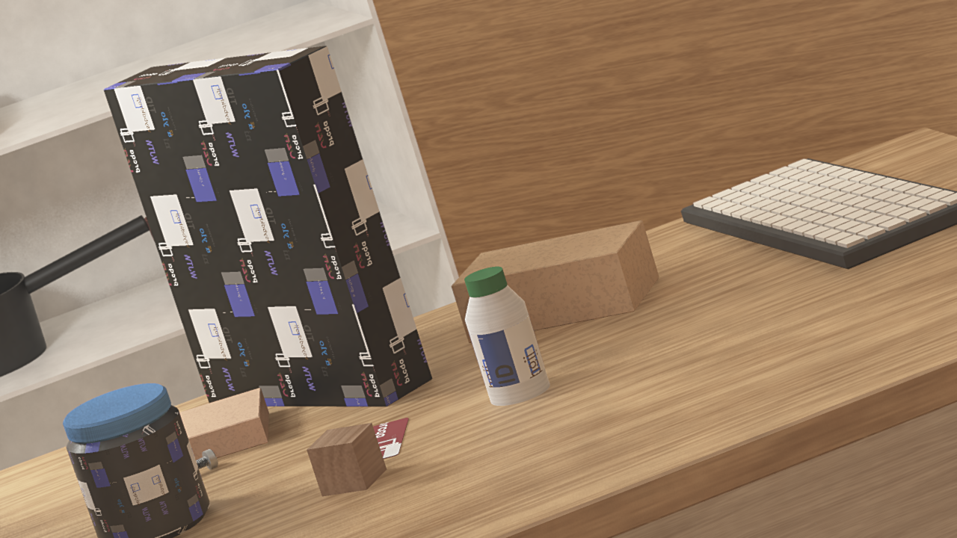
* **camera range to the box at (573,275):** 8.1 feet.
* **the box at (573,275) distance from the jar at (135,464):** 1.4 feet.
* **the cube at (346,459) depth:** 7.3 feet.
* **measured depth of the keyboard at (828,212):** 8.2 feet.
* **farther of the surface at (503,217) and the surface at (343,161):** The surface at (503,217).
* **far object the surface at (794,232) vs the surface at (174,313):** The surface at (174,313).
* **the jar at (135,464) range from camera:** 7.3 feet.
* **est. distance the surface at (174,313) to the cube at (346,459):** 5.5 feet.
